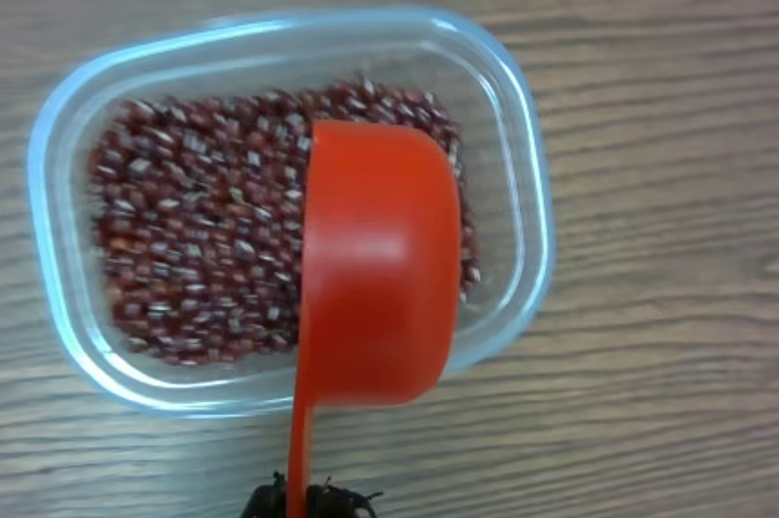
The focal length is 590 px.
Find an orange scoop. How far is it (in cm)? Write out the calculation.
Position in the image: (383, 218)
Endpoints: (299, 330), (451, 340)
Size in the image = √((451 - 299)² + (340 - 330)²) = 152 px
Physical size ≈ 2.8 cm
Depth = focal length × physical size / size in the image = 590 × 2.8 / 152 = 10.9 cm
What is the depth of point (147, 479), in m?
0.249
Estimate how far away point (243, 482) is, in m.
0.252
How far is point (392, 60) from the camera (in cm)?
19.5
